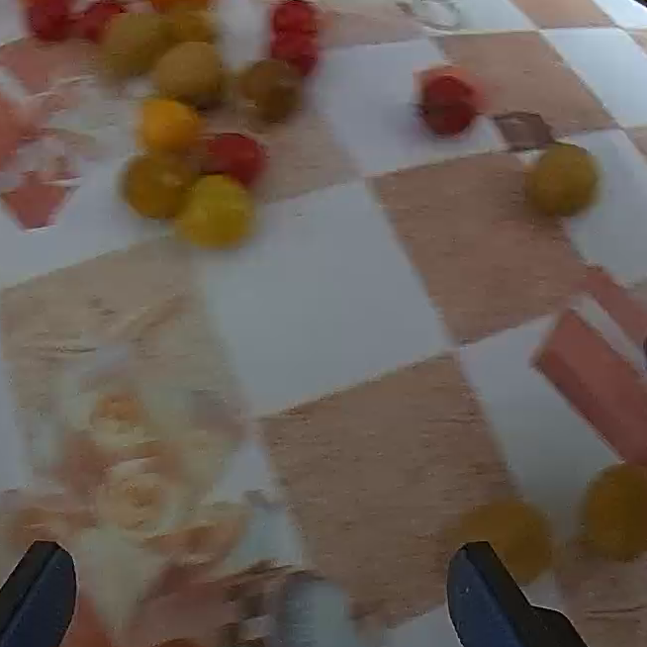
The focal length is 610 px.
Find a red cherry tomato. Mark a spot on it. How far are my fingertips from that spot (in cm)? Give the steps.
Where the fingertips would meet: pixel (258, 547), depth ≈ 13.1 cm
Red cherry tomato: pixel (234, 156), depth ≈ 18.2 cm
Forward = object depth − fingertip depth = 18.2 − 13.1 = 5.1 cm
Right of the fingertips ≈ -0.7 cm
Down from the fingertips ≈ -10.7 cm
Straight-line distance = √(forward² + right² + down²) = √(5.1² + (-0.7)² + (-10.7)²) = 11.9 cm
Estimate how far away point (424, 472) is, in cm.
16.3
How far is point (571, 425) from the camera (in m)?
0.168
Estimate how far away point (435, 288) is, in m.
0.183
